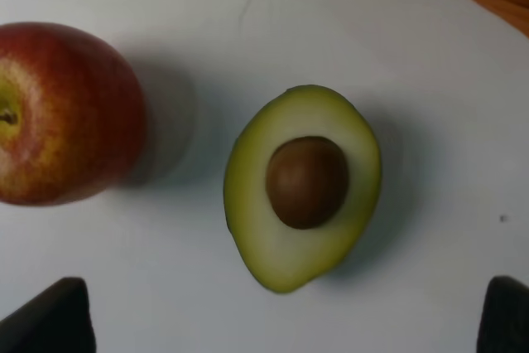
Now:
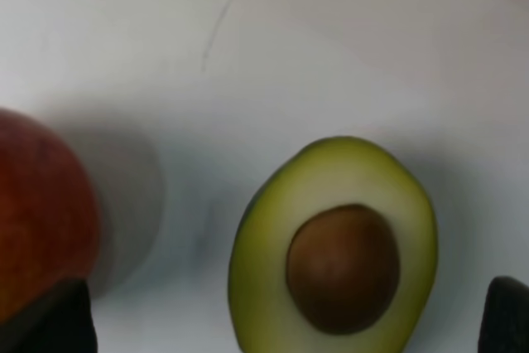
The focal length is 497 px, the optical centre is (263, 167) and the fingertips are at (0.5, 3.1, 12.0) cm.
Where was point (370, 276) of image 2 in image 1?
[320, 187]
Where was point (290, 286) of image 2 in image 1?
[267, 190]
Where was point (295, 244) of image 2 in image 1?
[273, 159]
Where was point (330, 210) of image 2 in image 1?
[301, 138]
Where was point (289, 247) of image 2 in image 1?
[269, 161]
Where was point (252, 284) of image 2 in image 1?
[240, 185]
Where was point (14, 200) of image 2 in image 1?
[89, 92]
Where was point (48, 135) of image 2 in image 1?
[119, 57]
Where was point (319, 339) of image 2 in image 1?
[283, 230]
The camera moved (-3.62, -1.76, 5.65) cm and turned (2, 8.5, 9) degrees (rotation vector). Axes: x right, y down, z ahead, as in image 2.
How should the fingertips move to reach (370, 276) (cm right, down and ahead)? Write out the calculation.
In image 1: (320, 187)
Lens distortion: small
Without the rotation = (320, 187) rotated by (-2, -8.5, -9) degrees = (250, 201)
Disparity in x = 250 − 370 = -120 px
Pixels from centre = 250 − 263 = -13 px
Depth = (focal length × move right − pixels from centre × move ahead) ÷ disparity = (497 × (-3.62) − (-13) × 5.65) ÷ (-120) = (-1799.14 − (-73.45)) ÷ (-120) = -1725.69 ÷ (-120) = 14.4 cm
Right of the camera = (x − centre x) × depth ÷ focal length = (370 − 263) × 14.4 ÷ 497 = 3.1 cm
Down from the camera = (y − centre y) × depth ÷ focal length = (276 − 167) × 14.4 ÷ 497 = 3.2 cm
From the fingertips = (right, down, depth) − fingertips = (3.1, 3.2, 14.4) − (0.5, 3.1, 12.0) = (2.6, 0.1, 2.4) cm
Is that point where the fingertips would close? no
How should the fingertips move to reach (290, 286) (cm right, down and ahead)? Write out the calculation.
In image 1: (267, 190)
Lens distortion: small
Without the rotation = (267, 190) rotated by (-2, -8.5, -9) degrees = (198, 213)
Disparity in x = 198 − 290 = -92 px
Pixels from centre = 198 − 263 = -65 px
Depth = (focal length × move right − pixels from centre × move ahead) ÷ disparity = (497 × (-3.62) − (-65) × 5.65) ÷ (-92) = (-1799.14 − (-367.25)) ÷ (-92) = -1431.89 ÷ (-92) = 15.6 cm
Right of the camera = (x − centre x) × depth ÷ focal length = (290 − 263) × 15.6 ÷ 497 = 0.8 cm
Down from the camera = (y − centre y) × depth ÷ focal length = (286 − 167) × 15.6 ÷ 497 = 3.7 cm
From the fingertips = (right, down, depth) − fingertips = (0.8, 3.7, 15.6) − (0.5, 3.1, 12.0) = (0.3, 0.6, 3.6) cm
Is that point where the fingertips would close? no
